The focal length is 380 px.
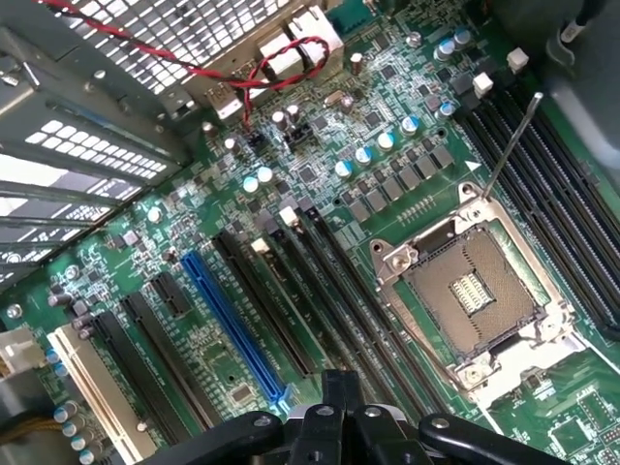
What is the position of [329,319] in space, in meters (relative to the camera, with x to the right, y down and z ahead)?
(0.011, 0.044, 0.206)

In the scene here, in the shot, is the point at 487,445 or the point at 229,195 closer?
the point at 487,445

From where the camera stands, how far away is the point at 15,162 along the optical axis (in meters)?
0.128

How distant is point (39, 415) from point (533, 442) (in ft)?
0.884

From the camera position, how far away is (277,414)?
195 millimetres

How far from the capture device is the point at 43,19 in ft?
0.356

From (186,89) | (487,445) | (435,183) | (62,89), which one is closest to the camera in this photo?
(487,445)

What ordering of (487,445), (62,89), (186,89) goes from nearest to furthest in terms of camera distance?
(487,445) → (62,89) → (186,89)

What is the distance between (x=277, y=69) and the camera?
180mm

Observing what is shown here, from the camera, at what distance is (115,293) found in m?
0.216

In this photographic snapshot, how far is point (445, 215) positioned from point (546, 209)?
2.02 inches

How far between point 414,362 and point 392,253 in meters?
0.059

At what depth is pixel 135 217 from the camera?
21.5 cm

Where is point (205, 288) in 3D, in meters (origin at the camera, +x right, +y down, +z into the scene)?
(-0.055, 0.027, 0.203)

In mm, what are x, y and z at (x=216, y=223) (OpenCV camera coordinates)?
(-52, -8, 213)

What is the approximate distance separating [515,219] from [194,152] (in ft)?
0.587

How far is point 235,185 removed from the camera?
0.694ft

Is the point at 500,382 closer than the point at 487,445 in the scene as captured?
No

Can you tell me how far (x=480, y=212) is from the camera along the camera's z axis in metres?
0.198

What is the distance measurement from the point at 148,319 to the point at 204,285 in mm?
38

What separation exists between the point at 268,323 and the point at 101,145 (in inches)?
4.46

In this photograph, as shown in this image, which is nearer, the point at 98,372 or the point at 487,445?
the point at 487,445

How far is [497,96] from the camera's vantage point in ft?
0.635
